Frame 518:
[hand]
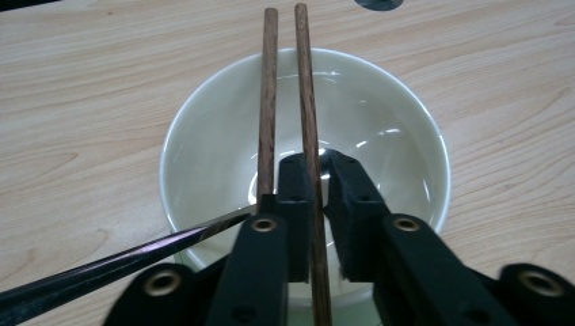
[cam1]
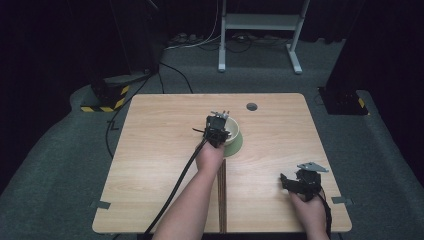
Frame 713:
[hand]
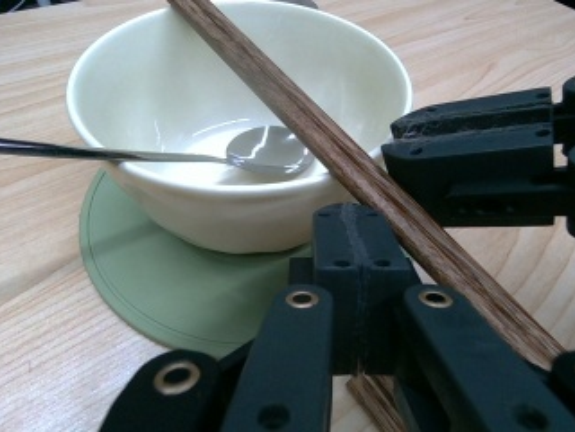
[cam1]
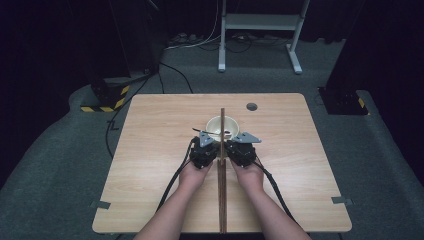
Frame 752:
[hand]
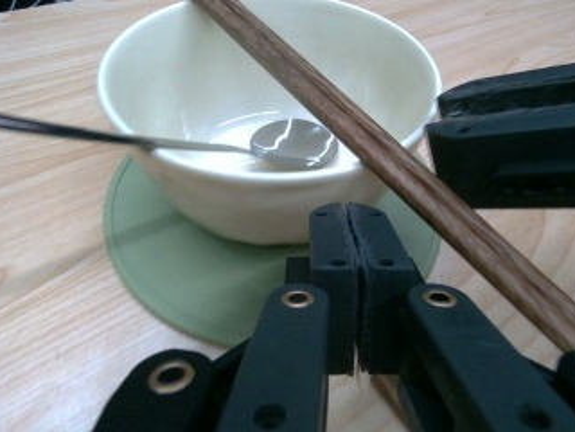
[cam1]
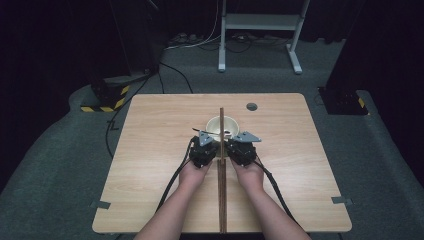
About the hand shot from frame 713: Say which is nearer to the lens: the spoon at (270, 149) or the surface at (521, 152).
surface at (521, 152)
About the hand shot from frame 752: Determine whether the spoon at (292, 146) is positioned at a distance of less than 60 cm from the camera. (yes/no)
Yes.
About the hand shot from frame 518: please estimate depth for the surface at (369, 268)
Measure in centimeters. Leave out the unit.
7.7
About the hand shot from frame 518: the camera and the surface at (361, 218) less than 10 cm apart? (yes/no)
Yes.
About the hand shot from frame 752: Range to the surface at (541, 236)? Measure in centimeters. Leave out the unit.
24.4
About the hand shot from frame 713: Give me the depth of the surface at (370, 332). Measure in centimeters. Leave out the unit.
7.9
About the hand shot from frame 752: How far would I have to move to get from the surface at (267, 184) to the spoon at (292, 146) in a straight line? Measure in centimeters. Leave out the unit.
11.8
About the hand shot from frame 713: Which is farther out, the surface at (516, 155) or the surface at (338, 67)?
surface at (338, 67)
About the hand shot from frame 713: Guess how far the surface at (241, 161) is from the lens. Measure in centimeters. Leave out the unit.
24.5
